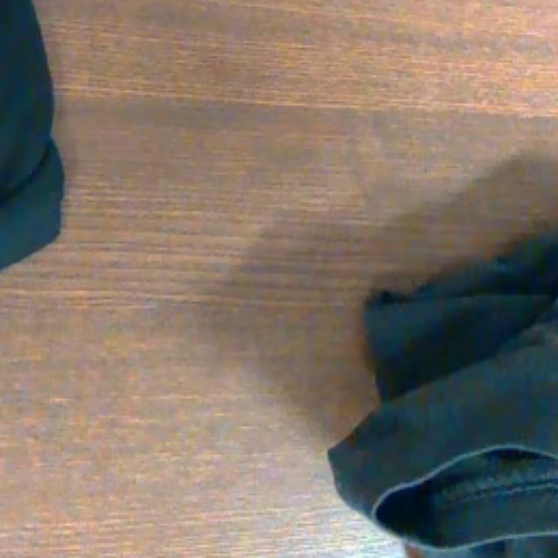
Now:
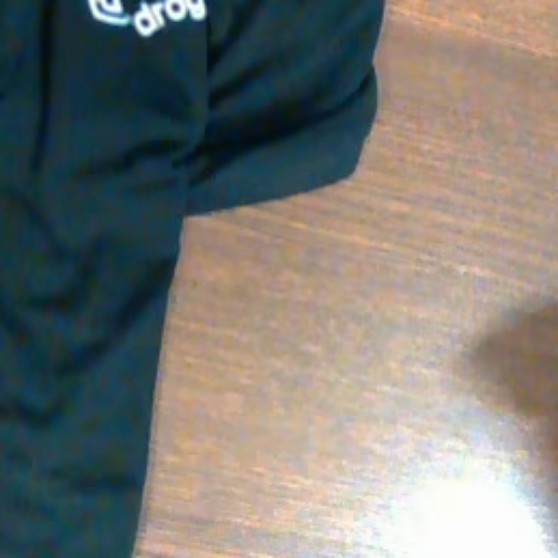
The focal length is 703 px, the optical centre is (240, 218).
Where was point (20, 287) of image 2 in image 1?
out of view
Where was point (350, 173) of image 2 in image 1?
[54, 237]
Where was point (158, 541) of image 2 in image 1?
out of view
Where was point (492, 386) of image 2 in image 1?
[230, 396]
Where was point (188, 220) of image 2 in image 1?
out of view
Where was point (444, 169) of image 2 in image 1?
[142, 214]
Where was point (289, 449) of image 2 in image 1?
[56, 497]
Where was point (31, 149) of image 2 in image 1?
out of view
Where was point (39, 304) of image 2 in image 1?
out of view
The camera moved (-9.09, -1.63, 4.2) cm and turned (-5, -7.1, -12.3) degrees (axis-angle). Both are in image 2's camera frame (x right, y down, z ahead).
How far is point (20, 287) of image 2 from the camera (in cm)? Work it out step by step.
In image 1: out of view, so can't triangulate
Depth ≈ 29.3 cm
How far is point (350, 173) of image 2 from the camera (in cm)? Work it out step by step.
In image 1: (54, 237)
Lens distortion: small
Without the rotation = (54, 237) rotated by (5, 7.1, 12.3) degrees = (150, 146)
Parallax in x = 150 − 350 = -200 px
Pixels from centre = 150 − 240 = -90 px
Depth = (focal length × move right − pixels from centre × move ahead) ÷ parallax = (703 × (-9.09) − (-90) × 4.2) ÷ (-200) = (-6390.27 − (-378)) ÷ (-200) = -6012.27 ÷ (-200) = 30.1 cm
